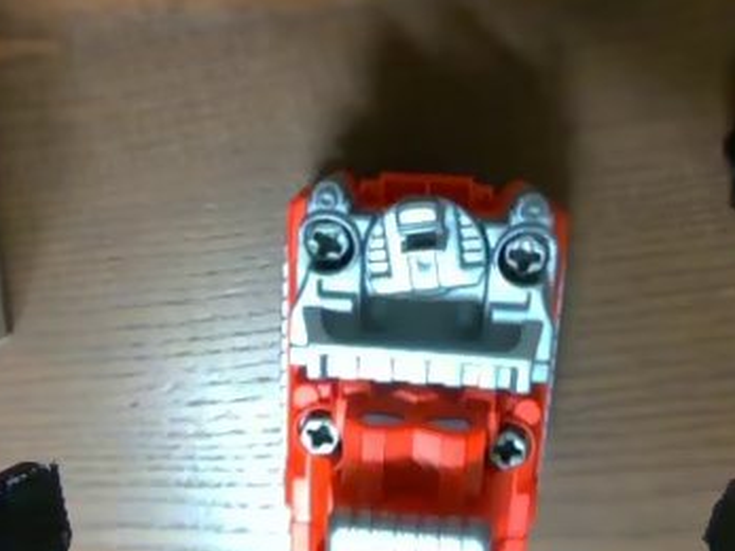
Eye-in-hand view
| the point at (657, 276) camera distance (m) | 0.193 |
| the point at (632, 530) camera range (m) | 0.210 |
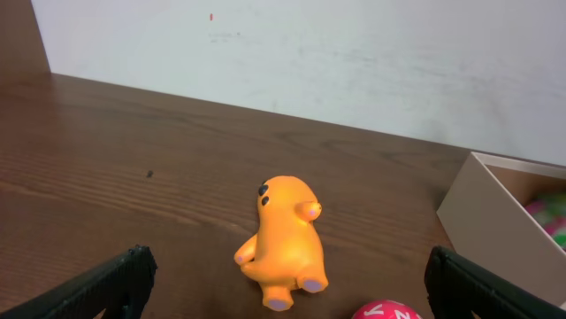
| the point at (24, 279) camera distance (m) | 0.239 |
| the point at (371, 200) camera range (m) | 0.408 |
